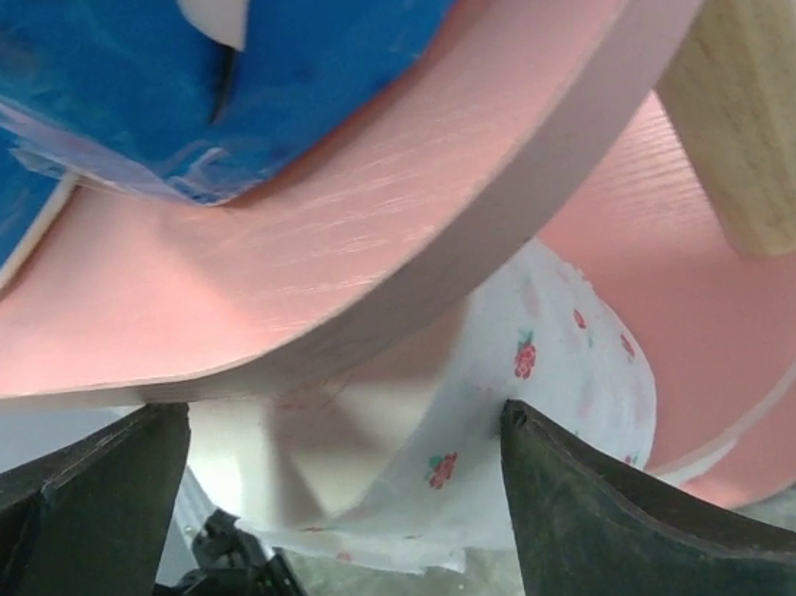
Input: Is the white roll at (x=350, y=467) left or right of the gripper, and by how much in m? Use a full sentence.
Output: Lining my fingers up with the white roll at (x=350, y=467) takes a sideways move of 0.003 m to the right.
